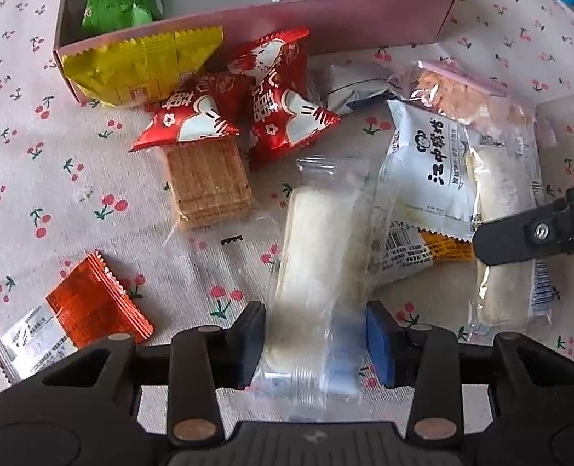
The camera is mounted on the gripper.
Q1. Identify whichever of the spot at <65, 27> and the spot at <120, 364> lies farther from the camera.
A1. The spot at <65, 27>.

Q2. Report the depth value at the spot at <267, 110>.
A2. Approximately 195 millimeters.

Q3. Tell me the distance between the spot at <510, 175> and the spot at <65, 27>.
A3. Approximately 246 millimeters.

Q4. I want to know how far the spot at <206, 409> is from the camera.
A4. Approximately 68 millimeters.

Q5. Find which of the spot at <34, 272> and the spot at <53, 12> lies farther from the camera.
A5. The spot at <53, 12>.

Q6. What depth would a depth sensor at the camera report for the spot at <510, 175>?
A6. Approximately 166 millimeters.

